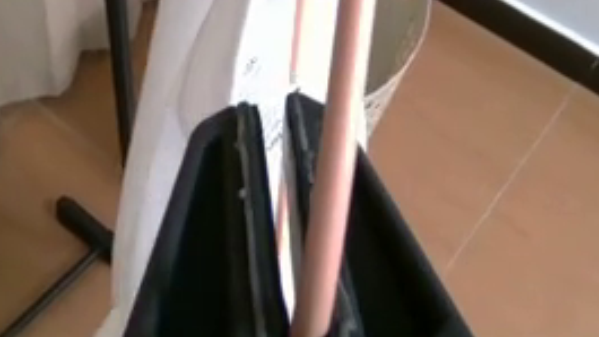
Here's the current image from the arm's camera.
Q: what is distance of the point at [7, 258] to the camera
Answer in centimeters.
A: 124.8
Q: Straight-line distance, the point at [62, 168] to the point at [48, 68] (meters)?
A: 0.191
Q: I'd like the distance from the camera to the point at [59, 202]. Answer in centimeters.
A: 130.9
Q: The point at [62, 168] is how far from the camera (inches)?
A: 53.9
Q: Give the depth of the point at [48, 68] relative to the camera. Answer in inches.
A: 52.0
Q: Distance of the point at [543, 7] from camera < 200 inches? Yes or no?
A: Yes.
